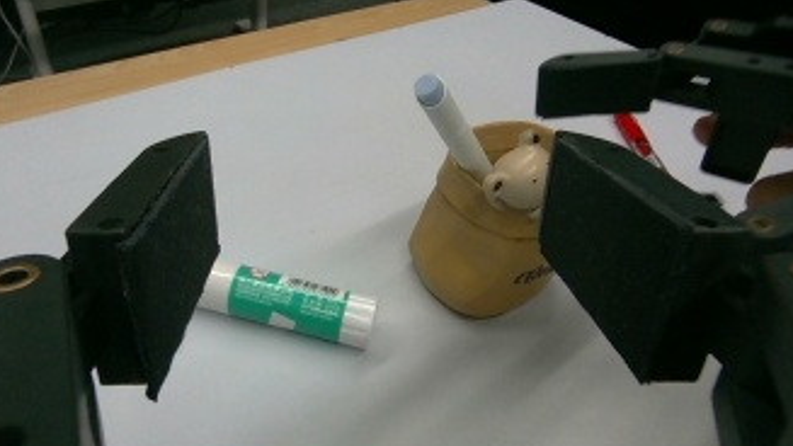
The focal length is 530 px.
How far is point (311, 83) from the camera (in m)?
0.460
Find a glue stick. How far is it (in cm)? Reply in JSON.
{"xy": [289, 304], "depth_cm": 25.2}
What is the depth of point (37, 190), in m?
0.332
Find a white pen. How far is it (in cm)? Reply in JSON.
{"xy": [437, 100], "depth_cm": 21.1}
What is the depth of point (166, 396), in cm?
23.5
